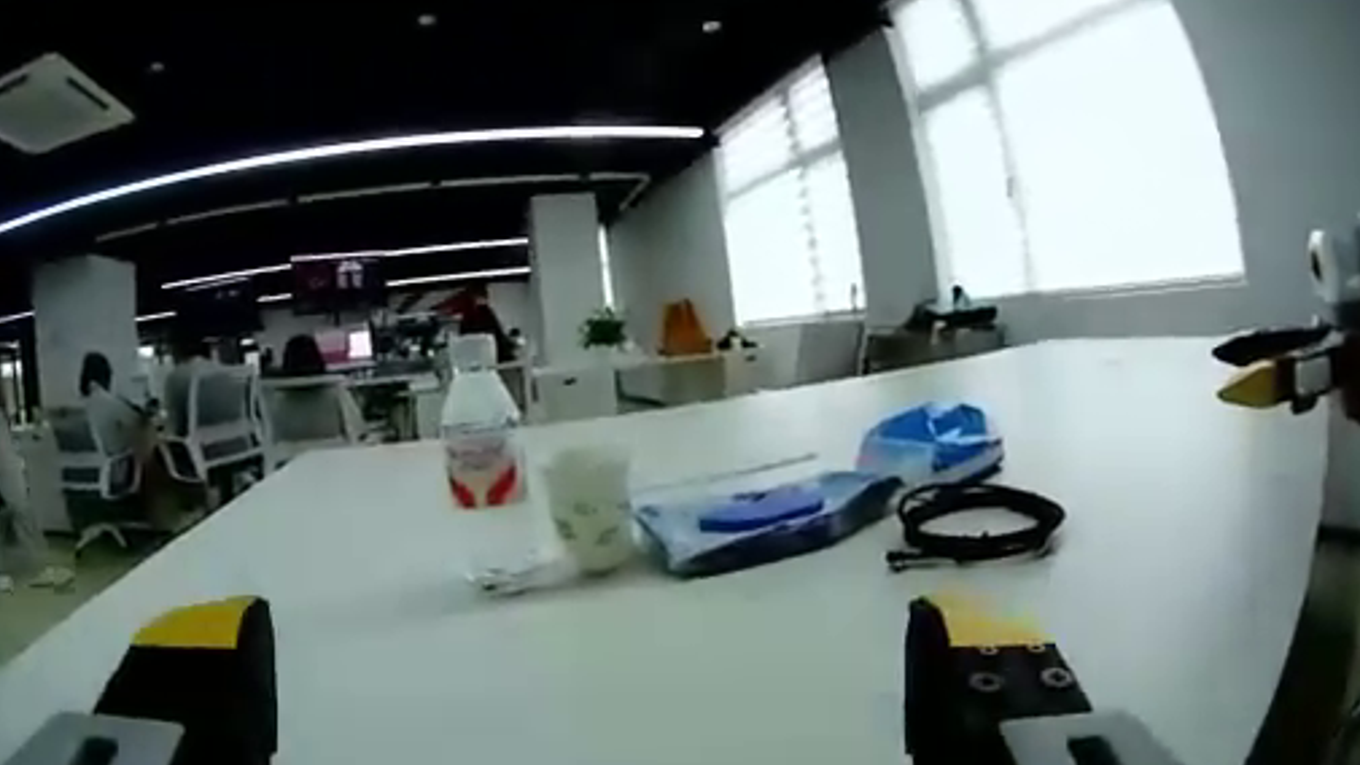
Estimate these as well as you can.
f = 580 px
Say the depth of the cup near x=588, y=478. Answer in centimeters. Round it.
38 cm.

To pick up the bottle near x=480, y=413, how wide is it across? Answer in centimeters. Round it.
5 cm.

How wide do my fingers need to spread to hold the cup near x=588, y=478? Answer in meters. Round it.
0.06 m.

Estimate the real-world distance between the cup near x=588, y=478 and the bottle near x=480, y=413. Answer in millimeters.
84 mm.

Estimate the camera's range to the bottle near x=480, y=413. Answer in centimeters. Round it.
37 cm.

